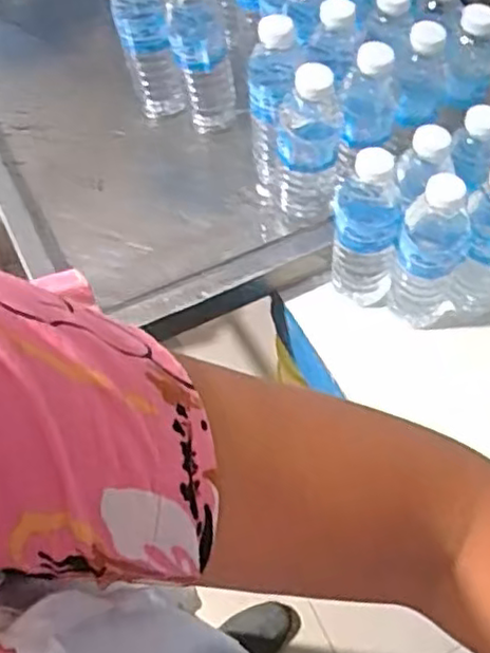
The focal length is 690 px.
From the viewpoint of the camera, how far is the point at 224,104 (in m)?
0.773

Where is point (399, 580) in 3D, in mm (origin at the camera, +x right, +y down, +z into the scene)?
(62, 100, 269)

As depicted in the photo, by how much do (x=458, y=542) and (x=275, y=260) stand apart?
17.64 inches

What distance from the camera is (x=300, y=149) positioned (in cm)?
61.7

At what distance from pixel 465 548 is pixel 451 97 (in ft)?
1.721

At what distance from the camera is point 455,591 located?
26.6cm

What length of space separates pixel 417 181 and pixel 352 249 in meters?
0.084

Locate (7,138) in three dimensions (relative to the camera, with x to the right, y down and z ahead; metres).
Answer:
(-0.256, -0.207, 0.798)

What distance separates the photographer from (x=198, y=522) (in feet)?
0.704

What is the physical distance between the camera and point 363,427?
258 mm

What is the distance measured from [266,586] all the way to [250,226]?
0.481 m

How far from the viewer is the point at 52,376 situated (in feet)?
0.627

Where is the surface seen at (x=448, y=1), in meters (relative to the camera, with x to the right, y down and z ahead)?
(0.204, -0.322, 0.666)

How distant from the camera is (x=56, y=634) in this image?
0.700 ft

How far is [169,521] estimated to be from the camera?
210mm

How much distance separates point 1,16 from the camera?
0.990m
